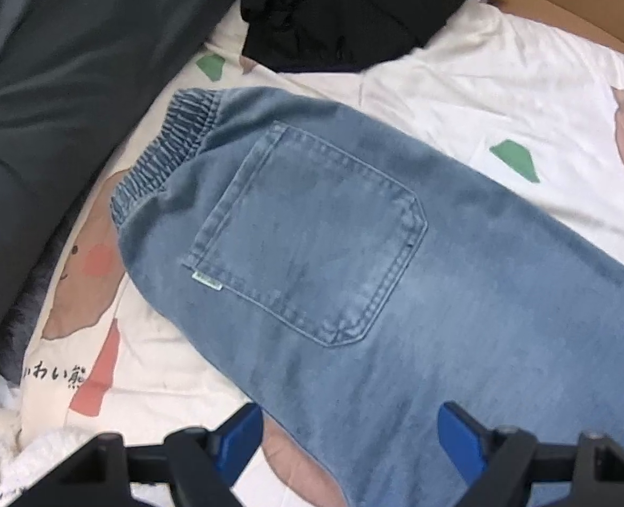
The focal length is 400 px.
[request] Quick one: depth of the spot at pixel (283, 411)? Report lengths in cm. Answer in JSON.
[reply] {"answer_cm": 25}
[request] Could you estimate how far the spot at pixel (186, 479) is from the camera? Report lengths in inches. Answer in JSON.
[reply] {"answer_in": 3}
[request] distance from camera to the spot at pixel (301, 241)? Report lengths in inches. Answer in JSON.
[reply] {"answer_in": 12}
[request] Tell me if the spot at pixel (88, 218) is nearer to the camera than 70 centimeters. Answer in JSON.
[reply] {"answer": true}
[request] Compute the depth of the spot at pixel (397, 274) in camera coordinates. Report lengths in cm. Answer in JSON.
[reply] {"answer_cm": 28}
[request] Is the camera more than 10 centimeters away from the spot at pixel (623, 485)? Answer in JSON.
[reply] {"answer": false}
